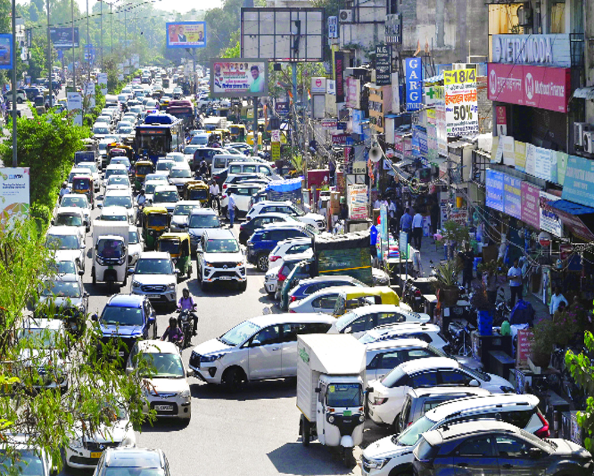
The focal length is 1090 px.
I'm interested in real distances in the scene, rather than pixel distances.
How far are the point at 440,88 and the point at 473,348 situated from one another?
581 inches

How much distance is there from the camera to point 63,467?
18.4 m

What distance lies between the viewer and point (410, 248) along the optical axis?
33969mm

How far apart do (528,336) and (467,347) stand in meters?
3.44

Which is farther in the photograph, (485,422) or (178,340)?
(178,340)

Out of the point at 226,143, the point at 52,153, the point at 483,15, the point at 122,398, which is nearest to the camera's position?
the point at 122,398

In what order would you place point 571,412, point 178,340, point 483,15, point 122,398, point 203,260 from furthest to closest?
point 483,15 > point 203,260 > point 178,340 > point 571,412 > point 122,398

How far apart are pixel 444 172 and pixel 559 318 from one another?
16.5 metres

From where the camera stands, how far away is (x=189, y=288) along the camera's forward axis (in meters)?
35.5

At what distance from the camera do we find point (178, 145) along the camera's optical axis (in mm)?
69188

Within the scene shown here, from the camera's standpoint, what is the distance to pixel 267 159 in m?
69.2

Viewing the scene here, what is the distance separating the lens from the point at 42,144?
43.7 metres

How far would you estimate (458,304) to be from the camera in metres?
27.7

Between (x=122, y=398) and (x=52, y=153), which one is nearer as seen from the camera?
(x=122, y=398)

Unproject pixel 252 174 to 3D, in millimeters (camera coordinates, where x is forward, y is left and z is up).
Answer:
(52406, 2160, 3075)

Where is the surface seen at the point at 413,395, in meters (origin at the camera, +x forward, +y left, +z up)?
(19.00, -2.04, -2.74)

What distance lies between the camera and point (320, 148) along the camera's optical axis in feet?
205

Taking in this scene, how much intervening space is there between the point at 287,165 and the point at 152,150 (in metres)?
8.37

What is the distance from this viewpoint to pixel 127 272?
36375mm

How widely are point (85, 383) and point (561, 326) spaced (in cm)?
1282

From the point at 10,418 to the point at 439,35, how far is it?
4868 centimetres

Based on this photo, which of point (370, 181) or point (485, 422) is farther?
point (370, 181)

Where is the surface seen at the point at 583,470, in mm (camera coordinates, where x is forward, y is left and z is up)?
(15836, -4162, -3384)
